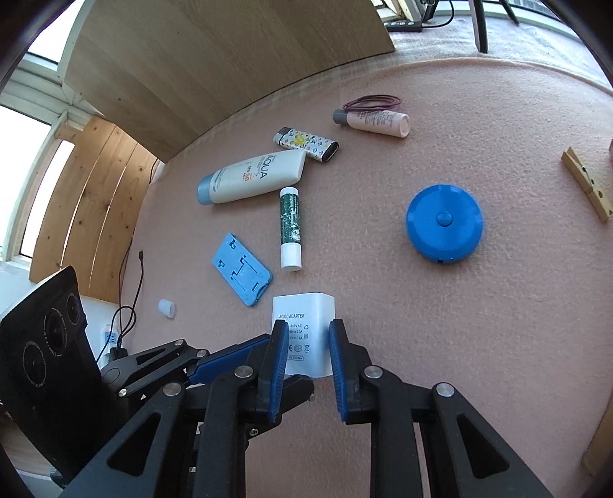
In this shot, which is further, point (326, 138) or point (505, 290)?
point (326, 138)

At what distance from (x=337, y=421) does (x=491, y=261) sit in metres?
0.141

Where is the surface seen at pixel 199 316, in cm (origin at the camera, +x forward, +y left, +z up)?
(23.7, 11.8, -5.5)

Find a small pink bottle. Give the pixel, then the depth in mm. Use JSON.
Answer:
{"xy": [374, 121], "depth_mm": 156}

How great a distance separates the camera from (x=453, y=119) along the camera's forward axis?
0.134 meters

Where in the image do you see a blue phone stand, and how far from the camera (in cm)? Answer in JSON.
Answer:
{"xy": [242, 274], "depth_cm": 20.5}

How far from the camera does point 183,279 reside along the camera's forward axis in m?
0.273

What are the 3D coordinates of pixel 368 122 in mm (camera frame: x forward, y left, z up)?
(161, -49, 116)

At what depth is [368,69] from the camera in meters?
0.192

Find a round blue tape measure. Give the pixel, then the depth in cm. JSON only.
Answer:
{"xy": [443, 222], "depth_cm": 11.8}

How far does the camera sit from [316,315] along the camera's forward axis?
10.7 centimetres

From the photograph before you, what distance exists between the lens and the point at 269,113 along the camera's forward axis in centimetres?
26.1

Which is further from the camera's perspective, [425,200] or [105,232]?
[105,232]

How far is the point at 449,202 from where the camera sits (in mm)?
117

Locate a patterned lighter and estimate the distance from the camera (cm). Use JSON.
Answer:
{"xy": [307, 144], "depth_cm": 19.4}

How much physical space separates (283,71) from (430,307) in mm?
326

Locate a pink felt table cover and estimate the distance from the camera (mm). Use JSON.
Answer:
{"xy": [460, 345], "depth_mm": 109}

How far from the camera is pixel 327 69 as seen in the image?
229 millimetres

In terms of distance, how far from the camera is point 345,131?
0.187 meters

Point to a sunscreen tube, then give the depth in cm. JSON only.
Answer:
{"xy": [253, 180], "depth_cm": 20.1}

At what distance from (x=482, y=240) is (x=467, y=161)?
0.191ft

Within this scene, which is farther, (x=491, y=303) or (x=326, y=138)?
(x=326, y=138)

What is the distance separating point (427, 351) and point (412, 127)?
16.5 centimetres
